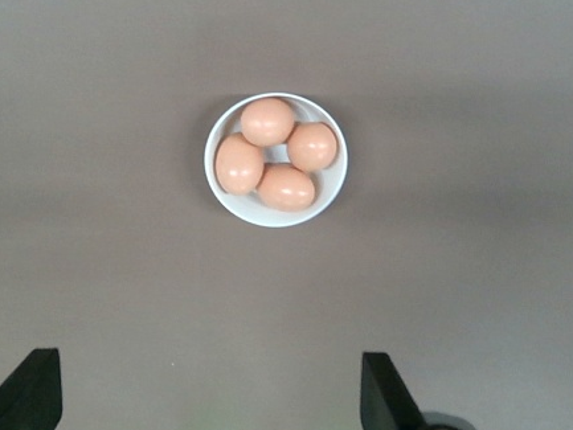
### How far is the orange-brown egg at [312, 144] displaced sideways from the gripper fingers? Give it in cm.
About 6.7 cm to the right, I think.

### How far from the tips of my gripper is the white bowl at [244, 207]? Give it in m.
0.302 m from the fingertips.

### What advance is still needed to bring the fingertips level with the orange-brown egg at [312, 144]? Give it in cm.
Roughly 27.5 cm ahead of the tips.

